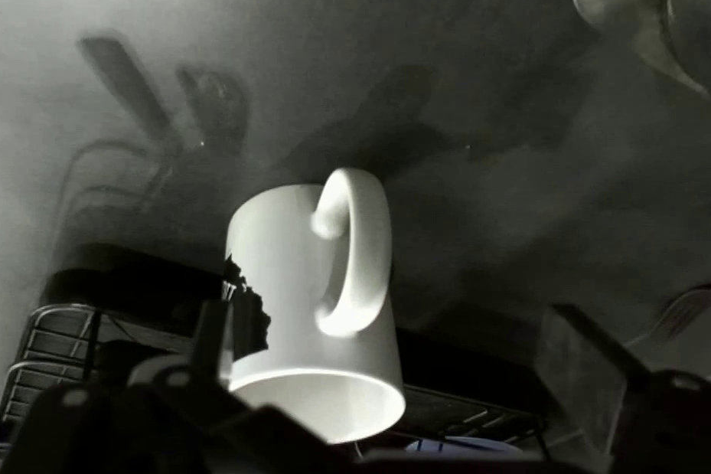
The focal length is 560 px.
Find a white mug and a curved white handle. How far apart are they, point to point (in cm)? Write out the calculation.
White mug: at (309, 240), depth ~ 26.5 cm
Curved white handle: at (353, 207), depth ~ 22.7 cm
Gap in the image plane ~ 2.0 cm
Depth gap = 26.5 - 22.7 = 3.8 cm
Distance = sqrt(gap in the image plane**2 + depth gap**2) = sqrt(2.0**2 + 3.8**2) = 4.3 cm
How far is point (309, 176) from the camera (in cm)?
29.0
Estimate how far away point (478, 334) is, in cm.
40.7
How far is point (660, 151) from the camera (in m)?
0.272
